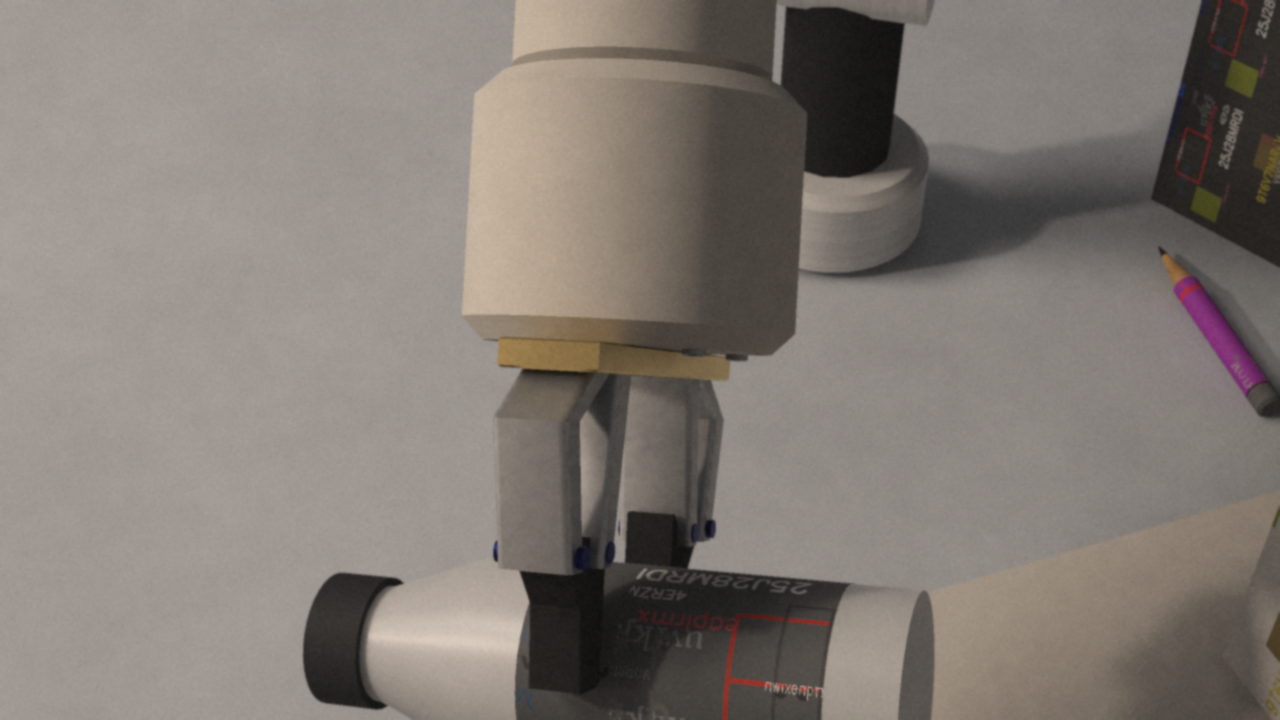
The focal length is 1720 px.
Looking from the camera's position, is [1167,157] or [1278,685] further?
[1167,157]

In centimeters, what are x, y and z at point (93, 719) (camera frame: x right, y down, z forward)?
(-15.3, 10.1, 48.2)

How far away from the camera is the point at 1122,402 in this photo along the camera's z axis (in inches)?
22.61

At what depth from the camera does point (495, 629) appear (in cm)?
36.1

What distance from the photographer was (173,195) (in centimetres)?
65.7

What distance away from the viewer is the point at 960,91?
70.7 cm

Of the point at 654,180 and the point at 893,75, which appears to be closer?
the point at 654,180

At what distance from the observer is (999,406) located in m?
0.57

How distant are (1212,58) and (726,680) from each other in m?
0.36

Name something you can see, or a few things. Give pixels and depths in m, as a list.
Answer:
- bottle (646, 647): 0.351 m

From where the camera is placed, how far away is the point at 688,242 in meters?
0.34

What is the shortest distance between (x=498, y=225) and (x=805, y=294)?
0.28m

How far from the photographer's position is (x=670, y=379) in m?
0.40

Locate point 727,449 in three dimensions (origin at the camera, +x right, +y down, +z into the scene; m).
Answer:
(0.028, 0.029, 0.558)

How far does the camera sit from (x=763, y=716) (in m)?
0.34

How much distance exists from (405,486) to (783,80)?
0.19 m

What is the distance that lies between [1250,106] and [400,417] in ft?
1.03
